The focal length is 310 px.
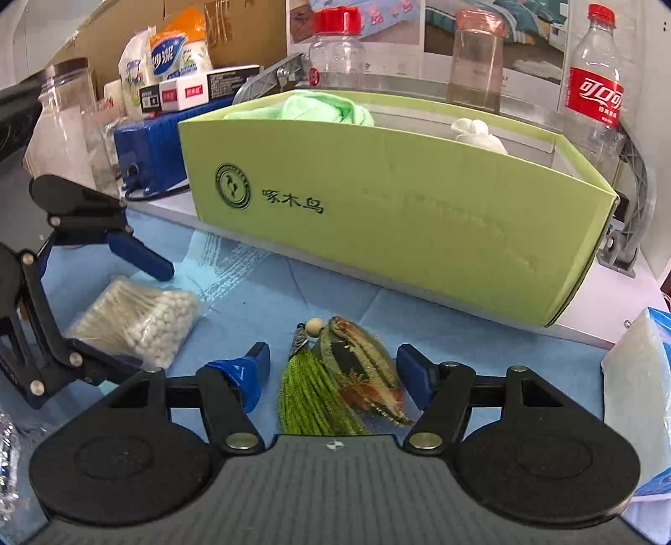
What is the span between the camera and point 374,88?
1.094 ft

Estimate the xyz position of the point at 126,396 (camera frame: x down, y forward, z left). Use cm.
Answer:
(3.4, 6.7, 5.8)

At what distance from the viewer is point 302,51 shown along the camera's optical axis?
1.254 ft

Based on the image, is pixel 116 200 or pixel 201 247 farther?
pixel 201 247

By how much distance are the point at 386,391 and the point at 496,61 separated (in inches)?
12.19

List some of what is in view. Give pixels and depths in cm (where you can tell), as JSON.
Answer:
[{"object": "green tassel", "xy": [312, 395], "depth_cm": 12.5}, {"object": "blue tissue pack", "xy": [642, 377]}, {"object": "cola bottle", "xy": [596, 84]}]

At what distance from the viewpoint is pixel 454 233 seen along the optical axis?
0.487ft

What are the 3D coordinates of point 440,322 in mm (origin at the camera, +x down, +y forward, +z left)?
(29, 178, -62)

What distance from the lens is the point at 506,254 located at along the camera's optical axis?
140mm

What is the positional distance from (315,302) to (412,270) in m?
0.062

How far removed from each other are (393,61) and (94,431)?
46.4cm

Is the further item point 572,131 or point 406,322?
point 572,131

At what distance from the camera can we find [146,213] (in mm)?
298

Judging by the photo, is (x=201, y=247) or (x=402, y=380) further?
(x=201, y=247)

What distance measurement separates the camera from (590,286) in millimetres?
185

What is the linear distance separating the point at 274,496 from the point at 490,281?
0.150 m

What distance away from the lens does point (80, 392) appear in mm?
134

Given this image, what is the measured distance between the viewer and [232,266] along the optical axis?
22.3 centimetres
